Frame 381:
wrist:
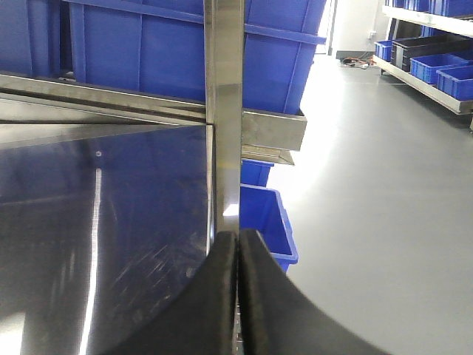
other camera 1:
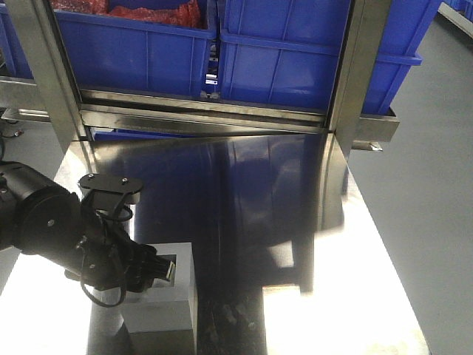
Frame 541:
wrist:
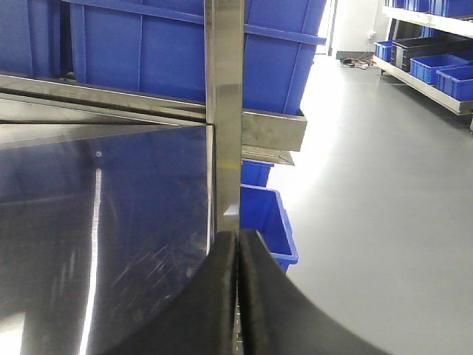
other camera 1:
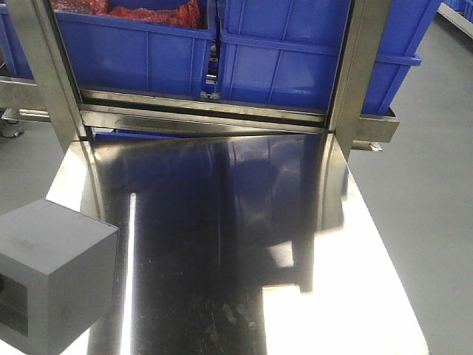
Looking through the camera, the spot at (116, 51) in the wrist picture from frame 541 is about 27.1 in away.
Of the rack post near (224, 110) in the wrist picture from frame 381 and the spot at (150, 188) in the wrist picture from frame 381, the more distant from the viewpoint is the rack post near (224, 110) in the wrist picture from frame 381.
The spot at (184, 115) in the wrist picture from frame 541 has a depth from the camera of 26.9 in.
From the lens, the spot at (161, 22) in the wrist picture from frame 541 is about 26.1 in away.
